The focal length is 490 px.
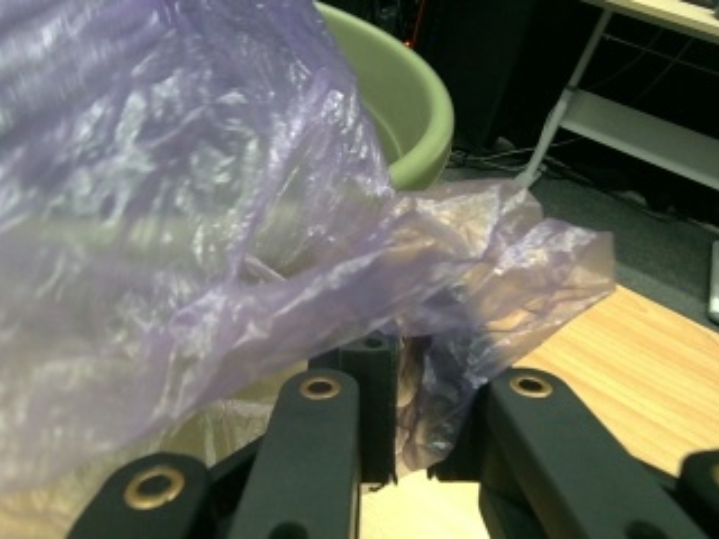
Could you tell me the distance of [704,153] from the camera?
5.526ft

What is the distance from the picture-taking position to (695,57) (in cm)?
165.7

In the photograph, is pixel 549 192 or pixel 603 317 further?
pixel 549 192

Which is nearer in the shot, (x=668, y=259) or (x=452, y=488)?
(x=452, y=488)

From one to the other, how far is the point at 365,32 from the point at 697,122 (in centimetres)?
198.7

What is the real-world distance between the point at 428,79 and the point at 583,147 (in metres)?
2.10

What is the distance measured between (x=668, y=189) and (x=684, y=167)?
0.29 m

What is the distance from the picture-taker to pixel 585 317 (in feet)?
1.35

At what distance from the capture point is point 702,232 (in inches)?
76.45

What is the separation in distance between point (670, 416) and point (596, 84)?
179.1 cm

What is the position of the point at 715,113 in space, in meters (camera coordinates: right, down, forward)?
(1.242, -0.545, 1.706)

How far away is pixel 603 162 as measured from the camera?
6.667 feet

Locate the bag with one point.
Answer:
(160, 225)

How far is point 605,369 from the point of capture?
37.2 cm

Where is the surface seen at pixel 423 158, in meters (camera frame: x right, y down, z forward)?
(0.019, -0.033, 0.146)

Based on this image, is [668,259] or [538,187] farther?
[538,187]

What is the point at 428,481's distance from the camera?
0.28 meters

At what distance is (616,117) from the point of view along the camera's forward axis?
69.28 inches
